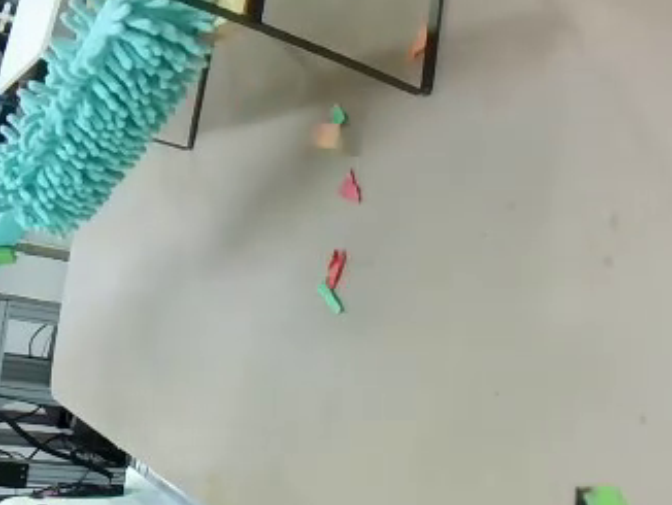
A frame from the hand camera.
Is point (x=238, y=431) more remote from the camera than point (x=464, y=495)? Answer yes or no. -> Yes.
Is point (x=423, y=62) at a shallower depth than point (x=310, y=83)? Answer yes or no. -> Yes.
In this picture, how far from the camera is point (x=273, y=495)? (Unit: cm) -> 60.6
